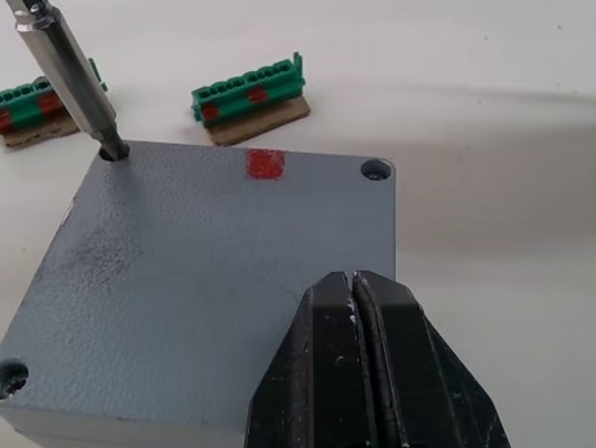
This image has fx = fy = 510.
Question: depth of the grey lid near (x=212, y=275)
(Unit: centimeters) Answer in JSON.
Answer: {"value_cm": 10.5}

Question: Which of the two, point (x=255, y=404) or point (x=502, y=325), is further from the camera? Answer in JSON.
Answer: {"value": "point (x=502, y=325)"}

Question: For this image, determine the depth of point (x=309, y=106). (Unit: centimeters) Answer in JSON.
Answer: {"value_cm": 22.0}

Question: How far off is point (x=190, y=189) from whoever took this picture? (Unit: centimeters) Answer in JSON.
Answer: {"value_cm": 11.9}

